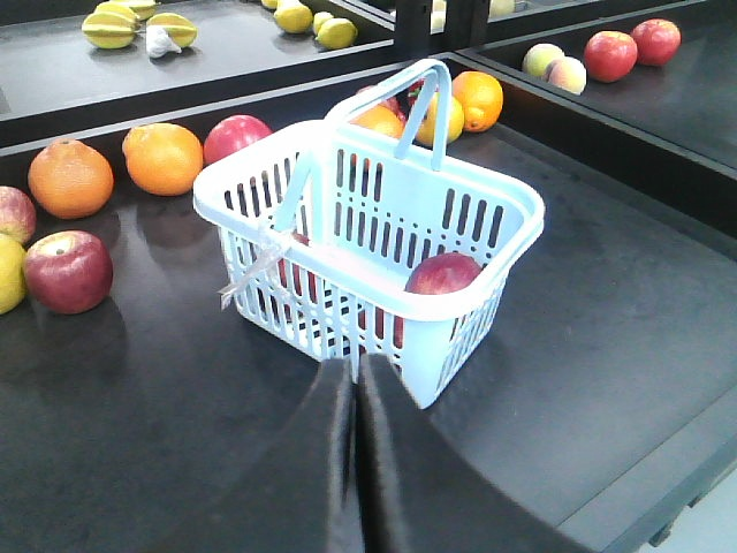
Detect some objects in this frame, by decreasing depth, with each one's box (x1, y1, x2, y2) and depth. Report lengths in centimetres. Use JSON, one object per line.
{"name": "yellow fruit", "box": [312, 12, 334, 36], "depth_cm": 125.5}
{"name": "yellow fruit", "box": [317, 17, 358, 50], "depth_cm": 119.5}
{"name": "yellow fruit", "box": [146, 13, 198, 48], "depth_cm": 116.8}
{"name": "yellow fruit", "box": [82, 12, 136, 50], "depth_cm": 116.4}
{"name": "red apple", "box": [631, 18, 681, 66], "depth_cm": 114.1}
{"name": "red apple", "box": [584, 31, 638, 83], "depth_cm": 108.0}
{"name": "orange fruit", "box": [453, 70, 503, 132], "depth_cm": 87.8}
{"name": "orange fruit", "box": [351, 105, 404, 139], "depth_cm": 78.2}
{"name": "red apple", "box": [204, 114, 272, 165], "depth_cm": 72.5}
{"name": "orange fruit", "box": [122, 122, 204, 196], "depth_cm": 70.9}
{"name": "orange fruit", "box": [28, 138, 114, 219], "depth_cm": 67.0}
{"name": "red apple", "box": [24, 230, 113, 315], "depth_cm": 54.6}
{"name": "red apple", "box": [405, 252, 481, 295], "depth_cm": 52.1}
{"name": "white plastic basket", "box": [193, 59, 544, 408], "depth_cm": 51.7}

